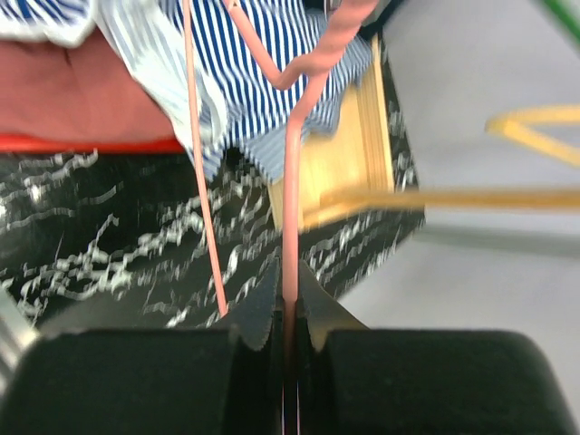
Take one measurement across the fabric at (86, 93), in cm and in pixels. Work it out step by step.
Real size ≈ 8.3 cm
Edges: (86, 39), (86, 141)
Apparent size = 141 - 39 = 102 px
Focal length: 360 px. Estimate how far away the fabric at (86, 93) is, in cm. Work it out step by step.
Distance = focal length × real size / apparent size = 360 × 8.3 / 102 = 29.3 cm
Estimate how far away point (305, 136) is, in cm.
52.5
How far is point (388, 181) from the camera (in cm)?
63.8
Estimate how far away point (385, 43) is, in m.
0.69
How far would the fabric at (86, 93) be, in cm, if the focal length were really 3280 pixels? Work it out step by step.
Distance = focal length × real size / apparent size = 3280 × 8.3 / 102 = 266.9 cm
